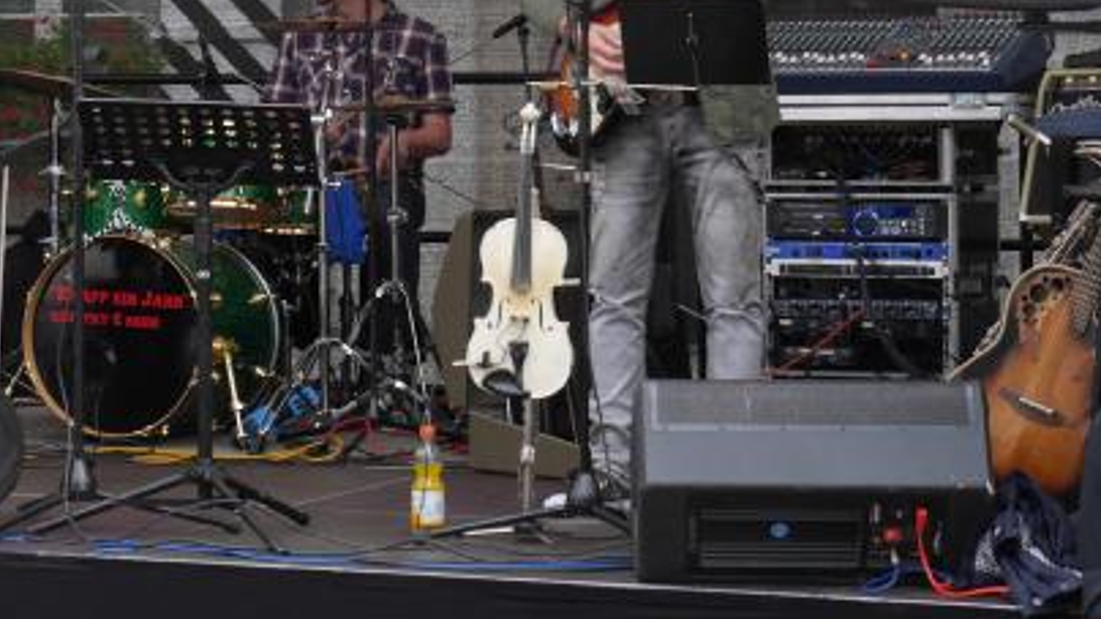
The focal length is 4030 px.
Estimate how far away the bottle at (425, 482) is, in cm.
861.0
